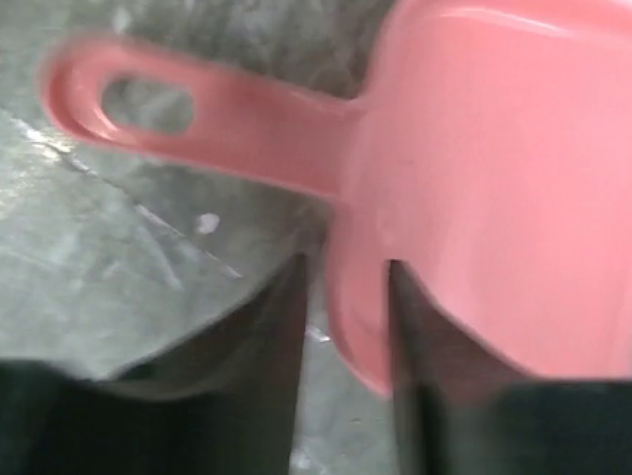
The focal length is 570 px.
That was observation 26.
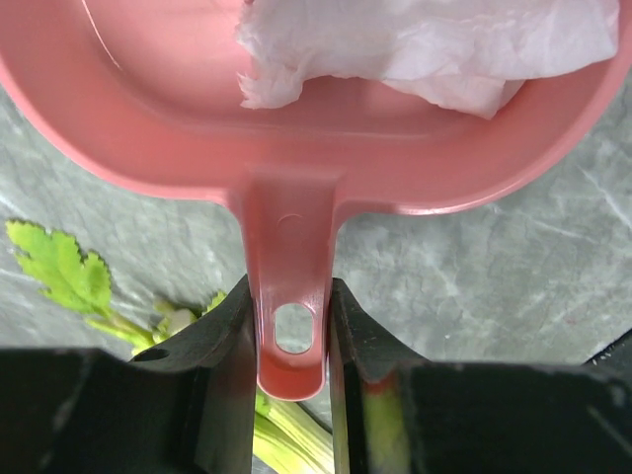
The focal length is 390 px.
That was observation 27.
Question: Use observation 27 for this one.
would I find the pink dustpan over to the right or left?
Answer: left

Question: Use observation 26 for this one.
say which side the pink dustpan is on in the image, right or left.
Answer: right

